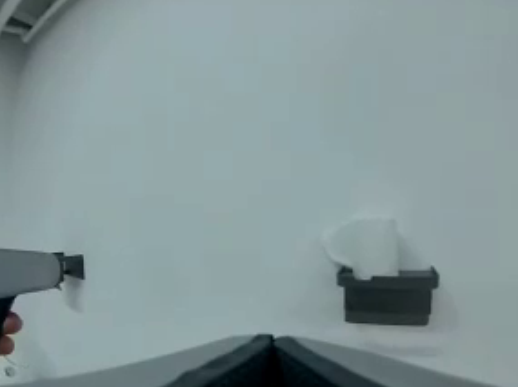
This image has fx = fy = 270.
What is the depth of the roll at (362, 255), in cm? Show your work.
True size ≈ 11.3 cm
Edge pixels: (360, 216), (364, 278)
Size in pixels = sqrt((364 - 360)^2 + (278 - 216)^2) = 62 px
Depth = focal length * true size / size in pixels = 270 * 11.3 / 62 = 49.2 cm
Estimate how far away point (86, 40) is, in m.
1.129
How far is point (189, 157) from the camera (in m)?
0.744
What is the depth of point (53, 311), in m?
1.108
